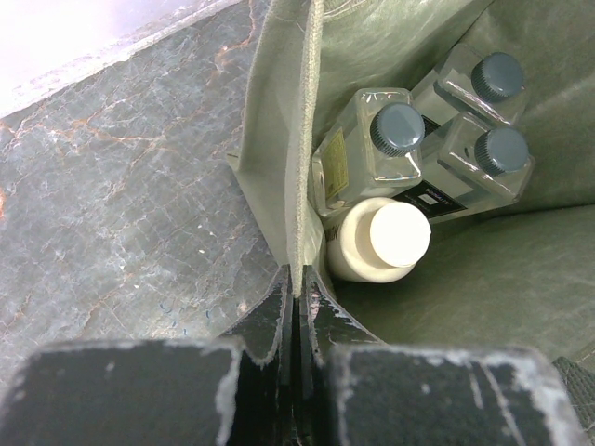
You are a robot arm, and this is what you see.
(1) From where this photo was taken, how far away is the spot at pixel [434, 209] in centimetres? Format: JSON
Solution: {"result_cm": 35.4}
(2) From where this photo was taken, how far away is the spot at pixel [375, 218] in centimetres? Format: JSON
Solution: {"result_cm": 25.7}
(3) From where this photo was taken, how far away is the spot at pixel [183, 81] in centimetres? Format: JSON
Solution: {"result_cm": 40.3}
